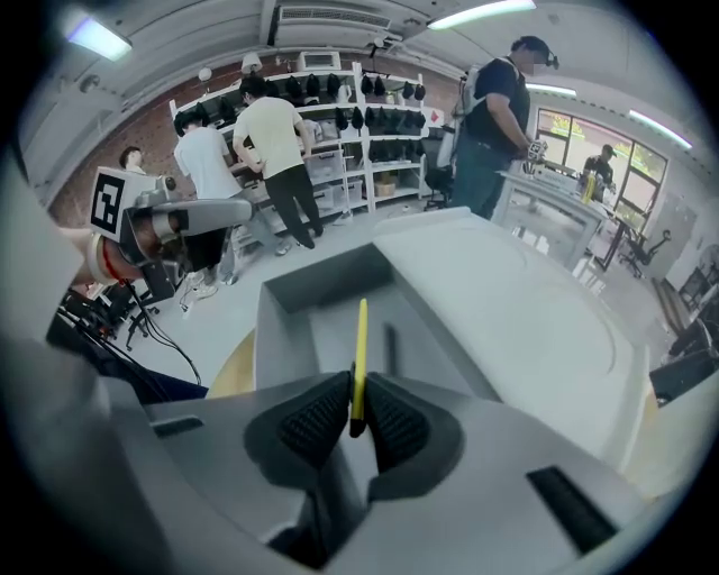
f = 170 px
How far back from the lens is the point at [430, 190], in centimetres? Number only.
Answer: 276.7
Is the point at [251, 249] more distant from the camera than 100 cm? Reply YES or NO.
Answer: YES
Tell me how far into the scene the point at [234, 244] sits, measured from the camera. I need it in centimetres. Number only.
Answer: 177.5
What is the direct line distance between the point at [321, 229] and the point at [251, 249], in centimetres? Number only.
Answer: 107.2
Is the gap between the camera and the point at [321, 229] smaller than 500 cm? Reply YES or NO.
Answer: YES
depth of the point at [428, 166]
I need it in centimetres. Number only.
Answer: 193.4
